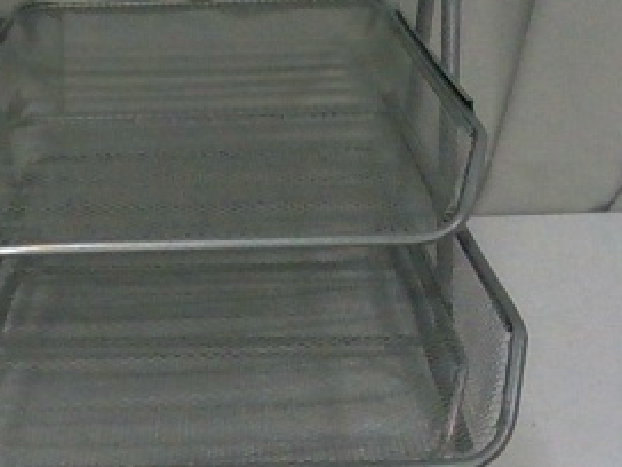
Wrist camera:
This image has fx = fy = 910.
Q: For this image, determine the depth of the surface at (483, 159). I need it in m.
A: 0.420 metres
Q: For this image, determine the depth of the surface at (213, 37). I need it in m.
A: 0.683 metres
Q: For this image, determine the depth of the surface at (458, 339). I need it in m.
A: 0.422 metres
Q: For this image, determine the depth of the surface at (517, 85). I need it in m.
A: 0.718 metres
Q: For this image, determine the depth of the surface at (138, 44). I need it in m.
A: 0.680 metres
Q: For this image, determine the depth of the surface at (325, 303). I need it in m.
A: 0.656 metres
